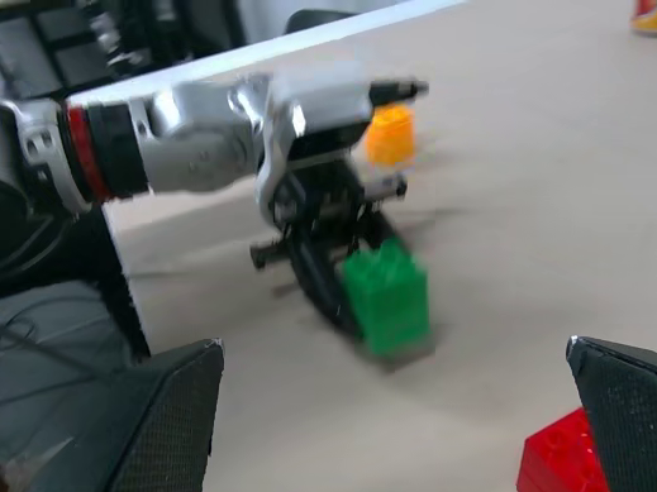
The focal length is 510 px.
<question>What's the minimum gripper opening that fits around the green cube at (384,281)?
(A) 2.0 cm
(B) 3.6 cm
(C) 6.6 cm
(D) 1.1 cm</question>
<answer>B</answer>
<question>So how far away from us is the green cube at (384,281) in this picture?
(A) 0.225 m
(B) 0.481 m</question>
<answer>A</answer>
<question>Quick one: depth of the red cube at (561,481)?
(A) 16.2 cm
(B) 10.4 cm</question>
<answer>A</answer>
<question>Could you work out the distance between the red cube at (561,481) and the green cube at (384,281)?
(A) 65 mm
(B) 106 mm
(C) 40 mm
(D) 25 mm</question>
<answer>B</answer>
